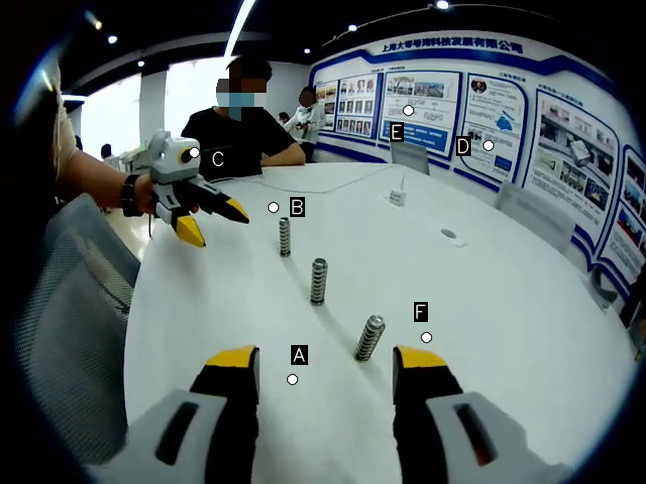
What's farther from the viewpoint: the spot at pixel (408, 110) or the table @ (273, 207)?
The spot at pixel (408, 110)
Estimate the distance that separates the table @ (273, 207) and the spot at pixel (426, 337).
Roughly 38.9 cm
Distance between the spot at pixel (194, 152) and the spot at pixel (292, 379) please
Roughly 30.0 cm
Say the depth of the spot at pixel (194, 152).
Roughly 23.2 cm
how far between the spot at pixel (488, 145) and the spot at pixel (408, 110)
Roughly 111.2 cm
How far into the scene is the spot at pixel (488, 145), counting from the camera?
Roughly 138.9 cm
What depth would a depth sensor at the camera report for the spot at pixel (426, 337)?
Roughly 20.2 cm
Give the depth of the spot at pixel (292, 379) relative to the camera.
Roughly 15.7 cm
